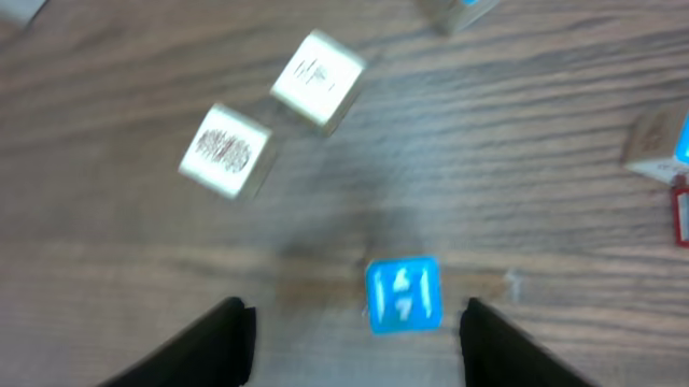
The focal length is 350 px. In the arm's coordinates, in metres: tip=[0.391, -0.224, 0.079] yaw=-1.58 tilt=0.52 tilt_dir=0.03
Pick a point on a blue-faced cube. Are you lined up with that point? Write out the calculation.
Blue-faced cube: at (403, 280)
Going straight down, the gripper lands at: (346, 271)
Offset right in the picture: about 0.024 m
Offset up in the picture: about 0.002 m
Picture right, in the arm's axes = (cos(yaw), sin(yaw)) = (cos(-1.58), sin(-1.58)) = (-0.009, -1.000)
Picture up, in the arm's axes = (-sin(yaw), cos(yaw)) = (1.000, -0.009)
Move = offset right * picture right + offset up * picture up = 0.024 * (-0.009, -1.000) + 0.002 * (1.000, -0.009) = (0.002, -0.024) m
New position = tip + move = (0.391, -0.224) + (0.002, -0.024) = (0.393, -0.248) m
Distance to move = sqrt(0.002^2 + (-0.024)^2) = 0.024 m
Lined up (within 0.02 m)? 0.024 >= 0.02, so no
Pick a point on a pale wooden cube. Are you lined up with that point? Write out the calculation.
Pale wooden cube: at (228, 159)
Going straight down, the gripper lands at: (346, 271)
Offset right in the picture: about -0.052 m
Offset up in the picture: about 0.053 m
Picture right, in the arm's axes = (cos(yaw), sin(yaw)) = (cos(-1.58), sin(-1.58)) = (-0.009, -1.000)
Picture up, in the arm's axes = (-sin(yaw), cos(yaw)) = (1.000, -0.009)
Move = offset right * picture right + offset up * picture up = -0.052 * (-0.009, -1.000) + 0.053 * (1.000, -0.009) = (0.053, 0.052) m
New position = tip + move = (0.391, -0.224) + (0.053, 0.052) = (0.444, -0.172) m
Distance to move = sqrt(0.053^2 + 0.052^2) = 0.074 m
Lined up (within 0.02 m)? 0.074 >= 0.02, so no
